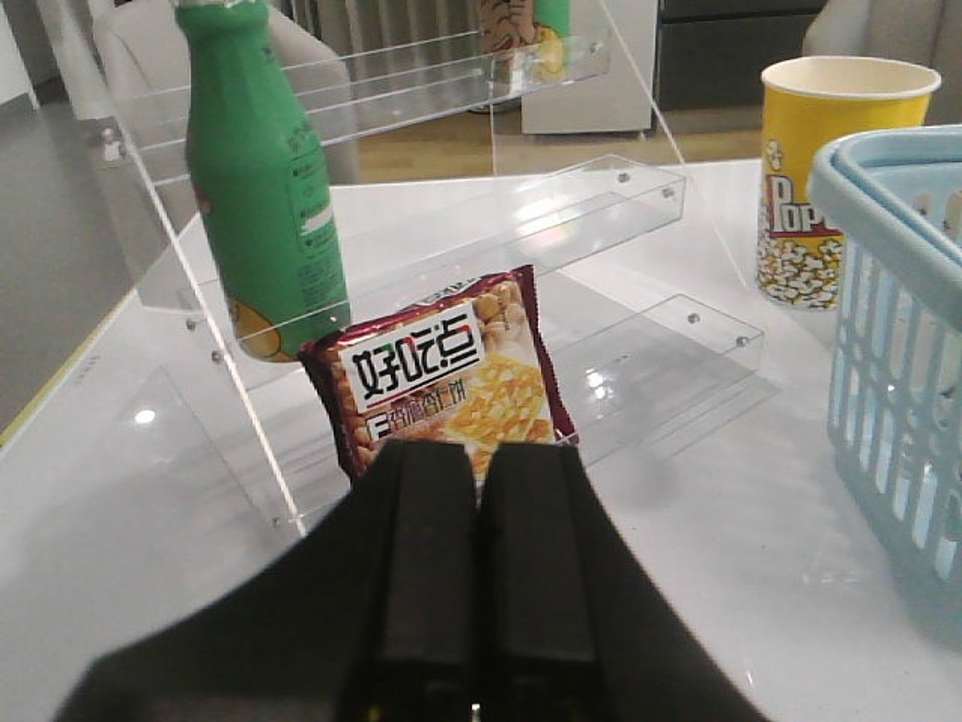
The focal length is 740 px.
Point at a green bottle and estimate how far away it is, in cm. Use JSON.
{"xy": [256, 157], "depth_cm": 34.6}
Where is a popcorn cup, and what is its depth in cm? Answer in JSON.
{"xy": [822, 98], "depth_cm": 51.4}
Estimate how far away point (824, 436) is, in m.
0.477
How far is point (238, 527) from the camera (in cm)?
43.8
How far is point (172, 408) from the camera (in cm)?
54.7
